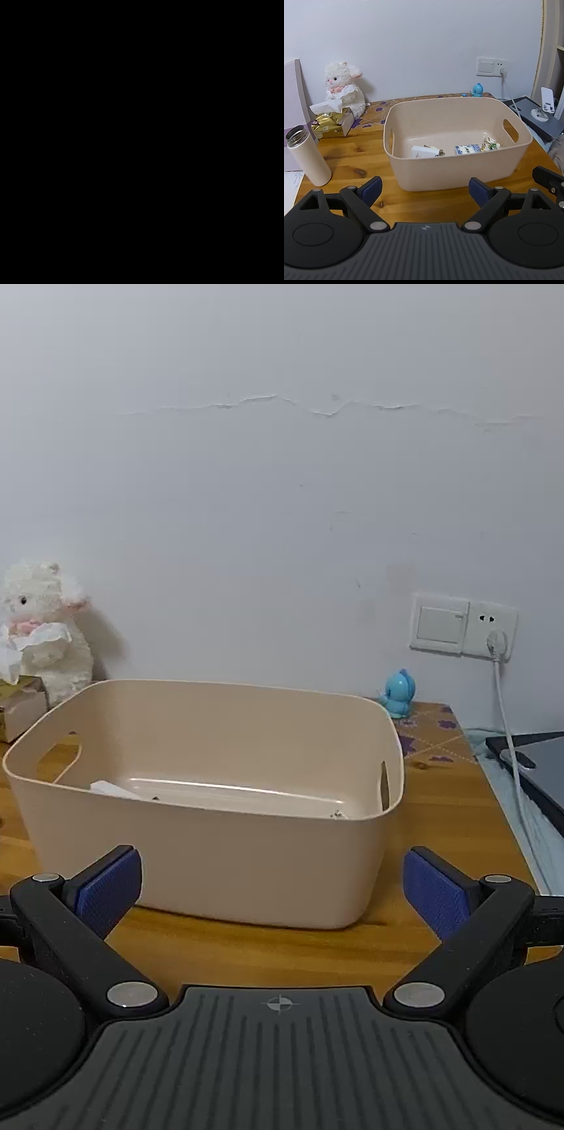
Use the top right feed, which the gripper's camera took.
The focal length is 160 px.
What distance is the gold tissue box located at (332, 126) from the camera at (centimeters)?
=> 47 centimeters
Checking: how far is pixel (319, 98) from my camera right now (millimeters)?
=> 609 millimeters
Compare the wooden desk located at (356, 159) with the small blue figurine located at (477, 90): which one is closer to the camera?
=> The wooden desk
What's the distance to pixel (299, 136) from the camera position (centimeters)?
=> 26 centimeters
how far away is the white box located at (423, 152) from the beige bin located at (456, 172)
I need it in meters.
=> 0.09 meters
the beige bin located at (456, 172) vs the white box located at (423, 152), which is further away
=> The white box
